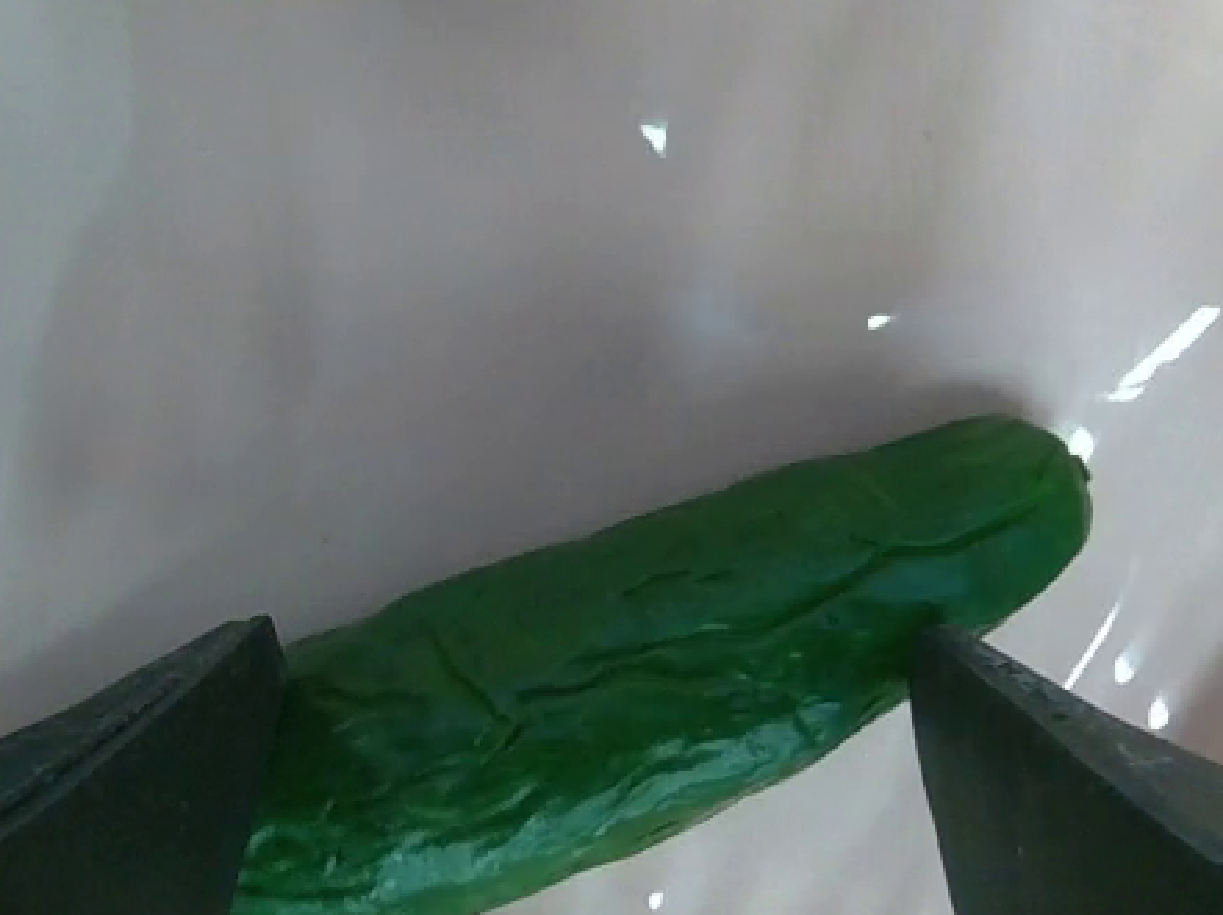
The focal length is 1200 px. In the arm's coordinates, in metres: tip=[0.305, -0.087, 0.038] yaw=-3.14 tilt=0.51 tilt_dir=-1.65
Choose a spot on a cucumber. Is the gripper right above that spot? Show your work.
Cucumber: pixel (597, 686)
Going straight down, the gripper lands at: (590, 653)
Offset right in the picture ≈ 0.000 m
Offset up in the picture ≈ -0.001 m
Picture right, in the arm's axes = (cos(yaw), sin(yaw)) = (cos(-3.14), sin(-3.14)) = (-1.000, -0.002)
Picture up, in the arm's axes = (-sin(yaw), cos(yaw)) = (0.002, -1.000)
Move = offset right * picture right + offset up * picture up = 0.000 * (-1.000, -0.002) + (-0.001) * (0.002, -1.000) = (0.000, 0.001) m
Target = tip + move = (0.305, -0.087) + (0.000, 0.001) = (0.305, -0.086) m
Length of the move = sqrt(0.000^2 + 0.001^2) = 0.001 m
Lined up (within 0.02 m)? 0.001 < 0.02, so yes
